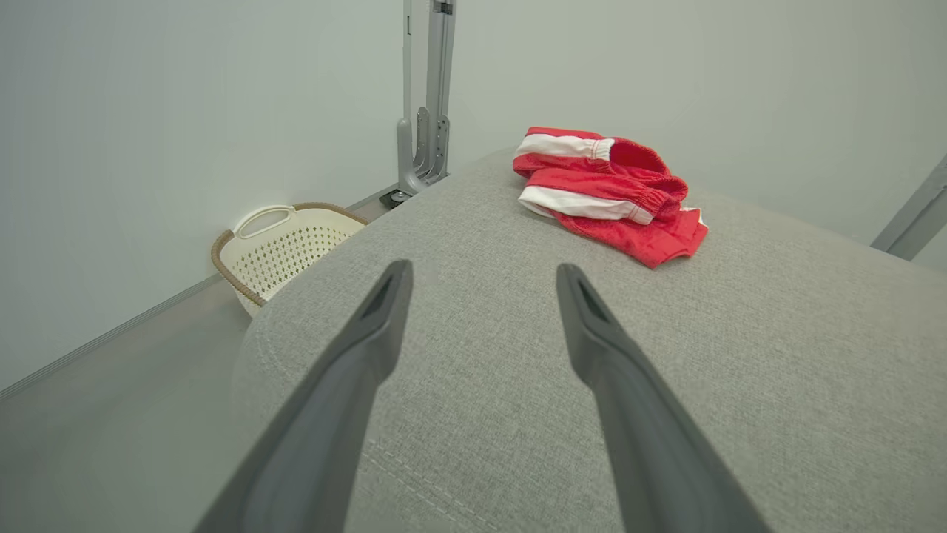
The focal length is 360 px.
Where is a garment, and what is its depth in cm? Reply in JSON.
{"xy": [603, 186], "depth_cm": 30.3}
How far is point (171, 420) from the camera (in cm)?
49.2
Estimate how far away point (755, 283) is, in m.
0.288
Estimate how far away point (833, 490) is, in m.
0.173
